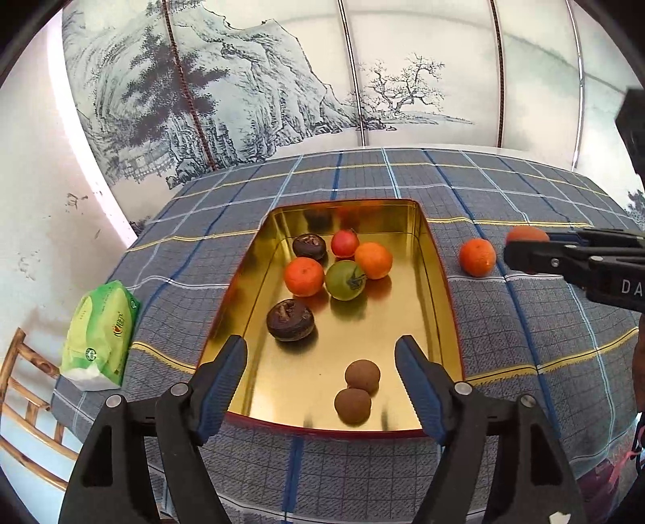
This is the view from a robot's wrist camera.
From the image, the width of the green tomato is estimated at 36 mm.
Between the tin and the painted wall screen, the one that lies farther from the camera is the painted wall screen.
